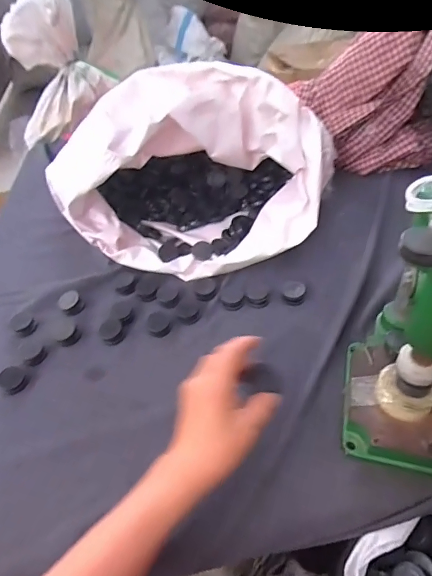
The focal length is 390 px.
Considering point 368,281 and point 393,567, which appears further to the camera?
point 368,281

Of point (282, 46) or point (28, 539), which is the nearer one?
point (28, 539)

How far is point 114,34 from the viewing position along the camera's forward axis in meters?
2.317

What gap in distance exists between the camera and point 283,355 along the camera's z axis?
505 millimetres

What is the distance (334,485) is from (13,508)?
1.085 feet

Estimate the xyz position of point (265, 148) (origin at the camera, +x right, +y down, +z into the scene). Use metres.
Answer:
(0.078, -0.217, 0.610)

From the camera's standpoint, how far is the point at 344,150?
0.783m

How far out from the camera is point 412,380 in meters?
0.374

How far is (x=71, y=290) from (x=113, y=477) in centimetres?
29.3

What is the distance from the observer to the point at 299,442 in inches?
16.55

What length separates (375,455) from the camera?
40.5cm

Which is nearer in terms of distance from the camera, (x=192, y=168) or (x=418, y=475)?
(x=418, y=475)

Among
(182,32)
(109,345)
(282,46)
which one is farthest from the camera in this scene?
(182,32)

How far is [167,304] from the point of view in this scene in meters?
0.586

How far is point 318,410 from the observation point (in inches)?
17.54

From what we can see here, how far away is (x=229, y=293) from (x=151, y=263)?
0.137 meters

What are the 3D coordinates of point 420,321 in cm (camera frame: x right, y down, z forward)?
(18.2, 3.0, 34.8)

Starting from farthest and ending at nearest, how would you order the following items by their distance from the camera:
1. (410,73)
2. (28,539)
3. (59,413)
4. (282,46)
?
(282,46)
(410,73)
(59,413)
(28,539)

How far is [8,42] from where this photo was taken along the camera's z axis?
955mm

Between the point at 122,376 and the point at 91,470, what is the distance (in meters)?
0.118

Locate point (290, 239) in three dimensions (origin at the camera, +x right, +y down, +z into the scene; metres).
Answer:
(0.112, -0.074, 0.589)

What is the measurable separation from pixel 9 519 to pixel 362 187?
2.556ft

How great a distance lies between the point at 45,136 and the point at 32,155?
67 mm
